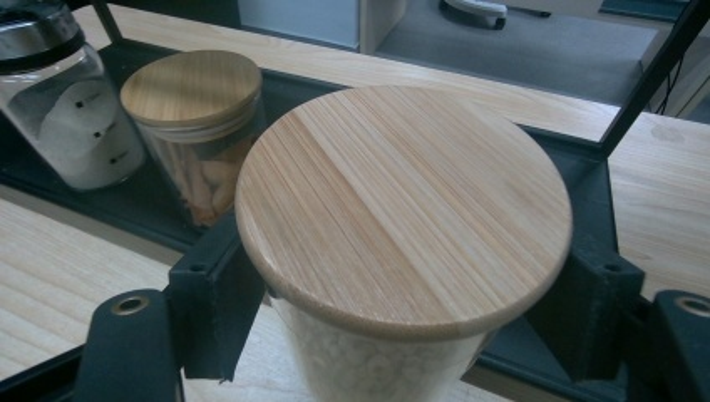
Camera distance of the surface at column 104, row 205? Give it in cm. approx. 23.1 cm
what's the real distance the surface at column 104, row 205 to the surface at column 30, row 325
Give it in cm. approx. 7.6 cm
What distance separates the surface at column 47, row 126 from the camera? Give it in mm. approx. 205 mm
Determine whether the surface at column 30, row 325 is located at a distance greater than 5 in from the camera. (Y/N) Y
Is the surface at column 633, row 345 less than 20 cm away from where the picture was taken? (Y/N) Y
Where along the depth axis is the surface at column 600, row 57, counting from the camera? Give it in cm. approx. 164.0 cm
